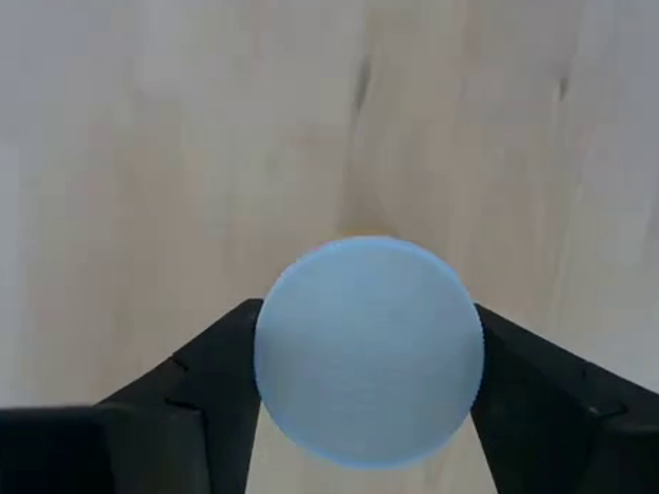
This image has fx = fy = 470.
Which is closest to the camera between pixel 356,319 and pixel 344,188?
Answer:
Pixel 356,319 is nearer the lens.
Let me check the distance from pixel 554,189 to the round white cap at 369,350. Round it.
Answer:
About 6 inches, straight-line.
What's the range from the camera to the round white cap at 369,350? Round it.
Answer:
That's 3 inches.
What is the depth value of pixel 607,335? Round it.
Answer:
Approximately 9 inches.
Does pixel 85,161 fall at a range of less than 5 inches from the camera? Yes or no?
Answer:
no
